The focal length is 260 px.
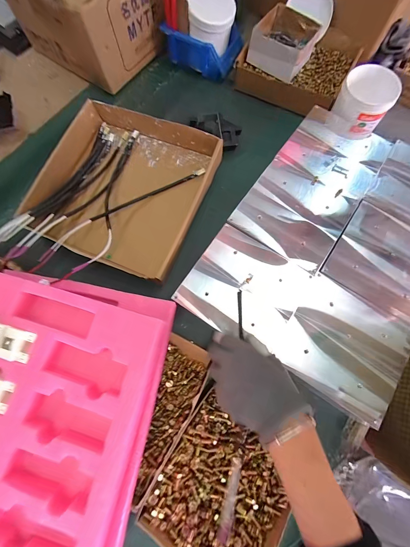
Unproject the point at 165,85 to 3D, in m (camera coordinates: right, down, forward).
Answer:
(-0.089, -0.417, 0.574)

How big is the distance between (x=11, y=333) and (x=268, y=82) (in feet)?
2.014

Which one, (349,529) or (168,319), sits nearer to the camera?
(349,529)

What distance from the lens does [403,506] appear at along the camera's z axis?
1.177 feet

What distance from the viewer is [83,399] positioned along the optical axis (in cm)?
26.3

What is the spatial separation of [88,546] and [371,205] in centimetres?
56.3

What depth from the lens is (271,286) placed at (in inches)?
15.13

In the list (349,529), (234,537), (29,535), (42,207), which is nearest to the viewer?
(349,529)

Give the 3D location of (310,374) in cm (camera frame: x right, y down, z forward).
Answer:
(14.3, 13.7, 35.0)

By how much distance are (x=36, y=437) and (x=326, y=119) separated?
64.7cm

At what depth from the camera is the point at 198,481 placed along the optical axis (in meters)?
0.335

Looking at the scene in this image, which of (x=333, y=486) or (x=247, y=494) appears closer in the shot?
(x=333, y=486)

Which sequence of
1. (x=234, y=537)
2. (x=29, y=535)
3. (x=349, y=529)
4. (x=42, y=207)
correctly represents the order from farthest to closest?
(x=42, y=207) > (x=234, y=537) > (x=29, y=535) > (x=349, y=529)

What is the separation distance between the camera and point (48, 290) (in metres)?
0.294

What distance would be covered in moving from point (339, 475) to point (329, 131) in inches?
22.18

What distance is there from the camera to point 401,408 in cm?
48.5

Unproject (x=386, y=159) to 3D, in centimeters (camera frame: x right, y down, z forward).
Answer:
(30.8, -19.3, 43.6)

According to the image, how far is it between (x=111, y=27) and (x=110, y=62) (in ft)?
0.174

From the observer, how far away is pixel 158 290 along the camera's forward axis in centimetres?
44.2

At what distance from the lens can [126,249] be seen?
444 millimetres

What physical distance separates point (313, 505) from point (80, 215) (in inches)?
19.86

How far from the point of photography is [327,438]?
0.381 meters

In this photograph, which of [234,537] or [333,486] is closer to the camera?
[333,486]
